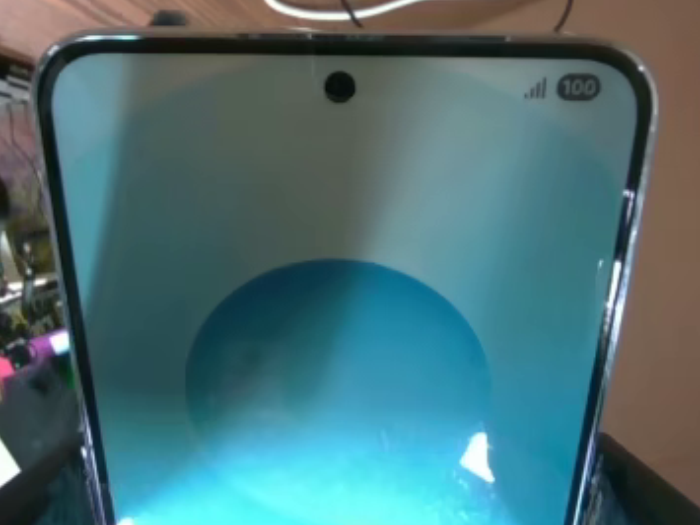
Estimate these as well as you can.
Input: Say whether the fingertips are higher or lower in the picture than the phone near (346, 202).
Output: Lower
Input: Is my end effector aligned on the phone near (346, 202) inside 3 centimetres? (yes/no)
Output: No
